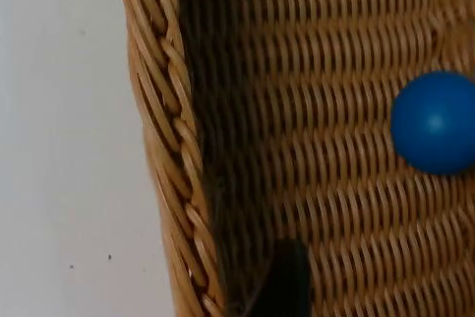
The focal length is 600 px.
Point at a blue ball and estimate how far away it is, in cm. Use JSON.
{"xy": [443, 116], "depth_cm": 25.2}
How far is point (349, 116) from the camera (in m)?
0.274
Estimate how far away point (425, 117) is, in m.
0.254
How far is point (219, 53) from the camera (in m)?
0.249
